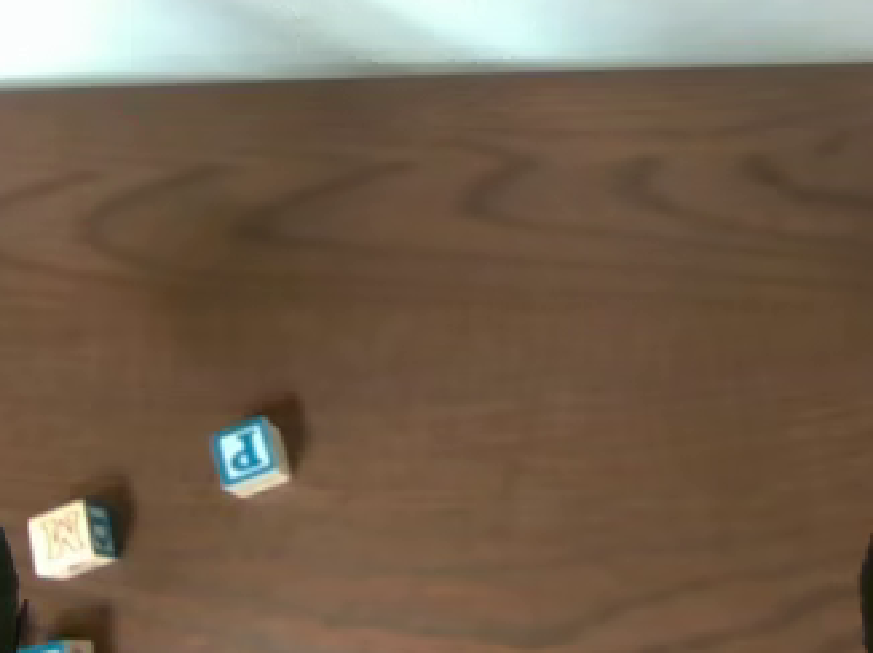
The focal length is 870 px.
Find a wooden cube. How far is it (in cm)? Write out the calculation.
Pixel: (73, 541)
Edge pixels: (60, 506), (82, 572)
Apparent size = sqrt((82 - 60)^2 + (572 - 506)^2) = 70 px
True size ≈ 3.5 cm
Distance from the camera = focal length * true size / apparent size = 870 * 3.5 / 70 = 43.5 cm
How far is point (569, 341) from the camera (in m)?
0.481
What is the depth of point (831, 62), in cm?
53.4
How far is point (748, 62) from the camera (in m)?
0.551
